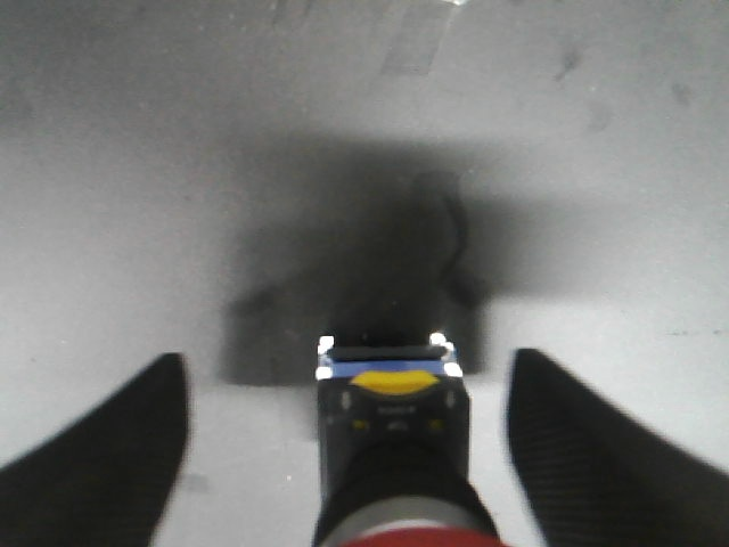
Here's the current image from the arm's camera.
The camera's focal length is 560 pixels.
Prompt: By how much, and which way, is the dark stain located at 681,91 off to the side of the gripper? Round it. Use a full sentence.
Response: The side-to-side move that centers the gripper on the dark stain located at 681,91 is 7 centimeters to the right.

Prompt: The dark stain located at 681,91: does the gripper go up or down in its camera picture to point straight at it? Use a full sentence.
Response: To aim directly at the dark stain located at 681,91, the end effector must shift, in its own camera frame, up.

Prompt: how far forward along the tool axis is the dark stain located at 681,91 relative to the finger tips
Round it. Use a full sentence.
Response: Looking down the gripper's axis, the fingertips are behind the dark stain located at 681,91 by 3 centimeters.

